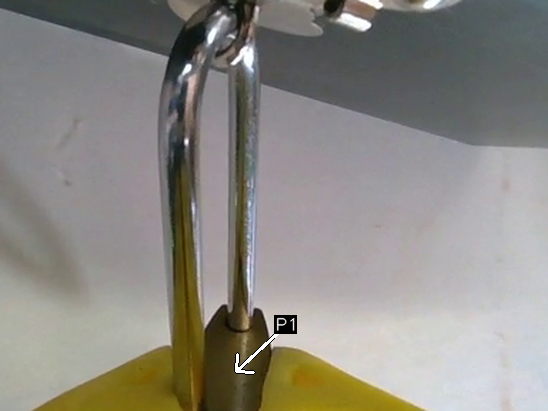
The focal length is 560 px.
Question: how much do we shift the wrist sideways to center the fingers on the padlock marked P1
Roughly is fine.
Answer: 1 mm to the right

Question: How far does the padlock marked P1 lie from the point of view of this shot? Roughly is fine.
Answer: 81 mm

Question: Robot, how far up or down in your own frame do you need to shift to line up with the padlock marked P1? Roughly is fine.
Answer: 11 mm up

